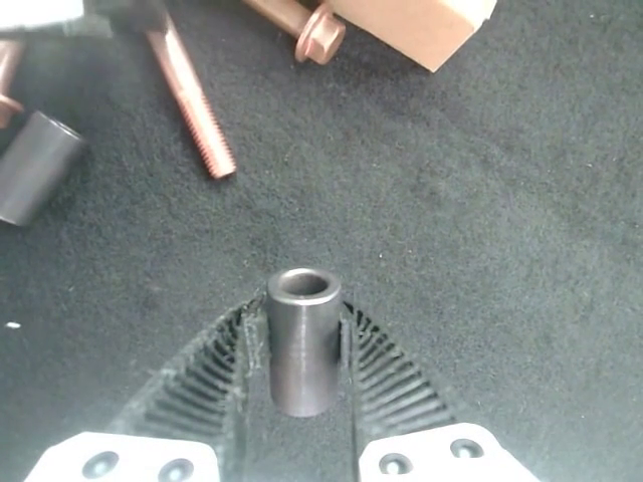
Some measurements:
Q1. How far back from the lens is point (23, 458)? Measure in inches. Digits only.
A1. 6.4

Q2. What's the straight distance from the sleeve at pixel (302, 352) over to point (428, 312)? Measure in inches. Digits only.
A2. 3.1

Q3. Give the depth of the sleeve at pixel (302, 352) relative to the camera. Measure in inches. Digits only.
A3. 4.5

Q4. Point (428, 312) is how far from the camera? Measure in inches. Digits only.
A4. 7.0

